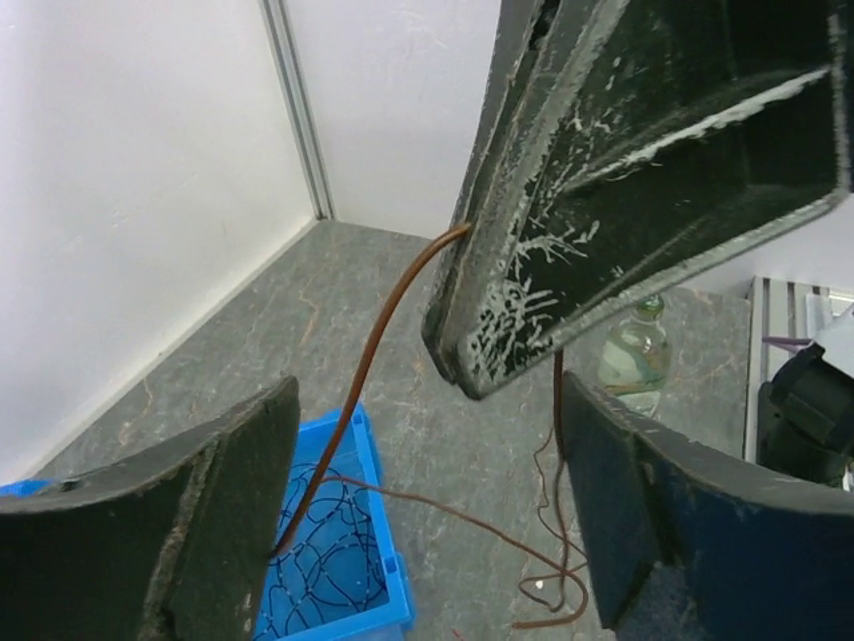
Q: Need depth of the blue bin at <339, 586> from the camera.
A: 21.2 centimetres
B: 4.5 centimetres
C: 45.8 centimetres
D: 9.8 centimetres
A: C
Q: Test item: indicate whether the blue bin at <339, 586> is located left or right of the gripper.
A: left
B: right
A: A
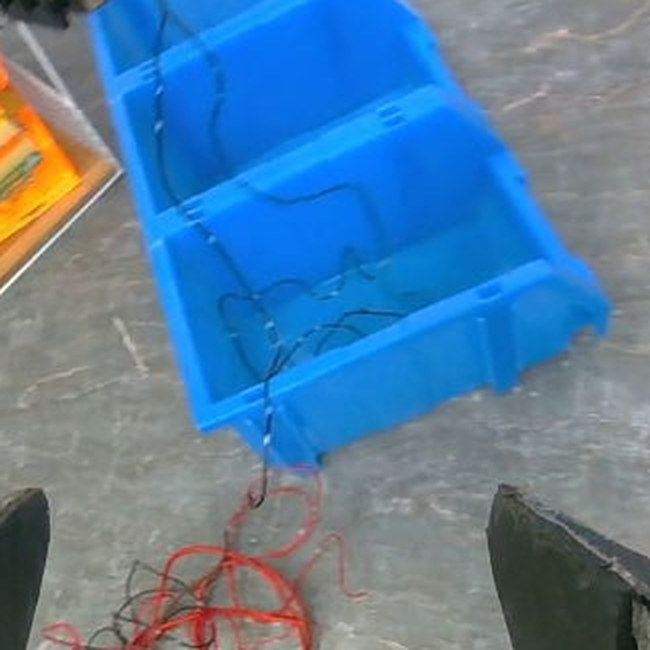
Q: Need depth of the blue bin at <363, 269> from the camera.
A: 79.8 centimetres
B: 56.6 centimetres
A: B
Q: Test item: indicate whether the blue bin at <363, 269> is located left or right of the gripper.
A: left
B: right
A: B
